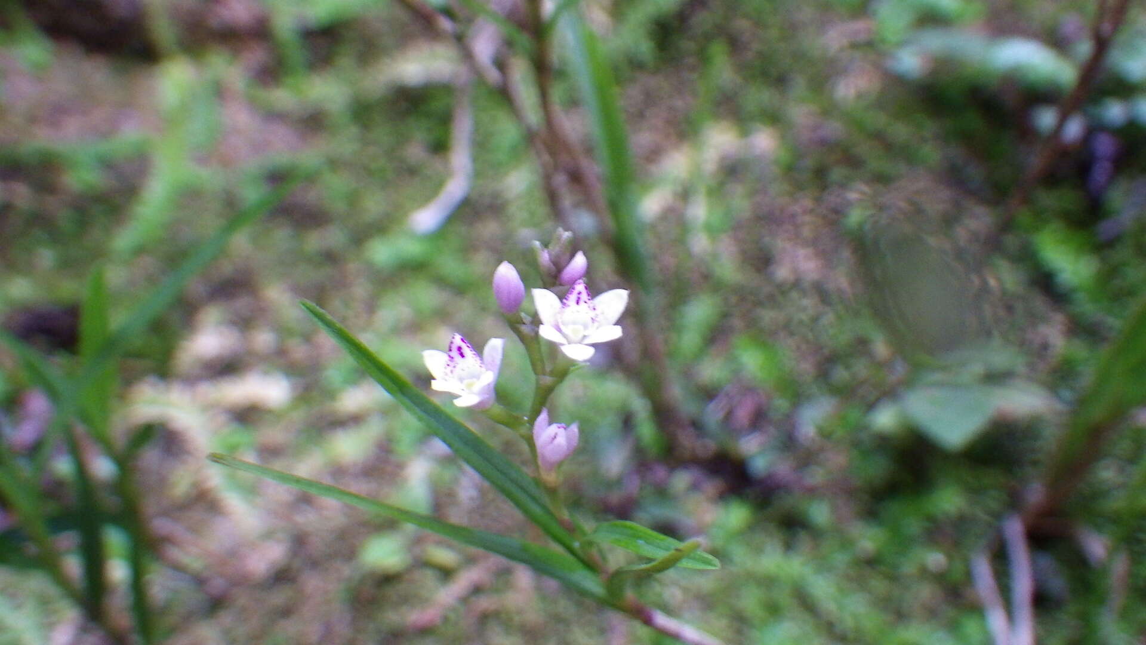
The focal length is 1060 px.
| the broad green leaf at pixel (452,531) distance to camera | 13.1 cm |
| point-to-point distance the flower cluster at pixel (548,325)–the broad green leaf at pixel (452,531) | 2.9 cm |
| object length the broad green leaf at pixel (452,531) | 5.2 cm |
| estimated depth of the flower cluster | 12.7 cm |
